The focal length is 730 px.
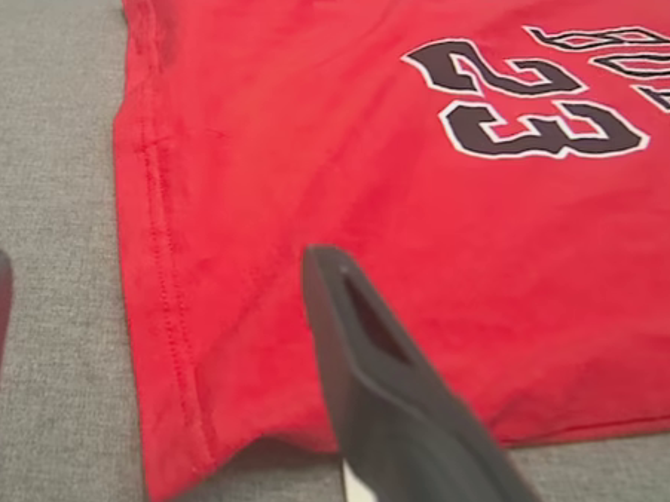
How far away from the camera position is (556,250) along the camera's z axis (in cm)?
26.6

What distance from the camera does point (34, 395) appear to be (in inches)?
7.83

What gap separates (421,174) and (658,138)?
0.352 feet

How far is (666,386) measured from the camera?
228mm

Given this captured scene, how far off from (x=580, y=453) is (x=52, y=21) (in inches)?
13.12

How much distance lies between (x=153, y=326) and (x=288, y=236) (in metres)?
0.060

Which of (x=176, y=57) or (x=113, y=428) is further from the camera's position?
(x=176, y=57)

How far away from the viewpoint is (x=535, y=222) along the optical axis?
0.904 feet

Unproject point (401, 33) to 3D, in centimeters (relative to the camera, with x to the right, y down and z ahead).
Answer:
(3.2, -11.0, 37.7)

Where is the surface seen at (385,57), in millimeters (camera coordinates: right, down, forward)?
(23, -92, 355)

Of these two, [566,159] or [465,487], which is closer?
[465,487]

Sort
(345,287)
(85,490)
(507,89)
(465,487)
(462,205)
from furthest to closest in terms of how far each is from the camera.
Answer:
(507,89)
(462,205)
(85,490)
(345,287)
(465,487)

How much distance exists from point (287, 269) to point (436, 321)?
4.8cm

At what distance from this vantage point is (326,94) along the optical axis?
32.4 centimetres

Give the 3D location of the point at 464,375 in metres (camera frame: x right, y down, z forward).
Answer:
(0.034, 0.034, 0.218)

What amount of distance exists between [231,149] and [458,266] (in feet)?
0.315

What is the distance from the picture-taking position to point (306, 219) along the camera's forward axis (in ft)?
0.852

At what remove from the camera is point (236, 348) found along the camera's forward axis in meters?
0.215

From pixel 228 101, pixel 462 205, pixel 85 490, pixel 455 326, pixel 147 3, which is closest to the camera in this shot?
pixel 85 490

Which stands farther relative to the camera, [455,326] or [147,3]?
[147,3]

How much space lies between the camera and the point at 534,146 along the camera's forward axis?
0.310 metres

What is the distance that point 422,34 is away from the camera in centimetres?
37.4

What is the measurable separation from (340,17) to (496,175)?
14.9 cm
